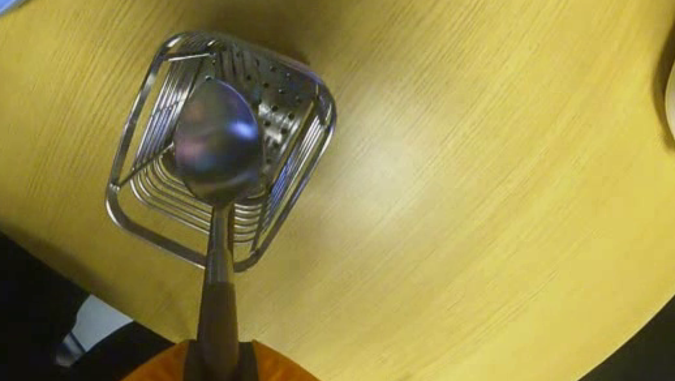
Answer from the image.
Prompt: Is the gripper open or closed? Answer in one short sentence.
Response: The gripper is closed around the handle of a utensil.

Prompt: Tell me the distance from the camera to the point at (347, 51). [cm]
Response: The point at (347, 51) sits about 25.2 centimeters away.

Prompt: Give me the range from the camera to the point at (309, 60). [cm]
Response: Depth: 25.1 centimeters.

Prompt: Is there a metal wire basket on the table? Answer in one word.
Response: Yes

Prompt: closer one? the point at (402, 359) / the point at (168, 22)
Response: The point at (168, 22), by the look of it.

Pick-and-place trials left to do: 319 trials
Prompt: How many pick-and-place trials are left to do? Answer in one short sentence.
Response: There are 319 trials left to do.

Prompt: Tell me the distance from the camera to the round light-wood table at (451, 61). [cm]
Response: Around 26.2 centimeters.

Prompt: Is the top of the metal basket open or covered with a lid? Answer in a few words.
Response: Open, with no lid

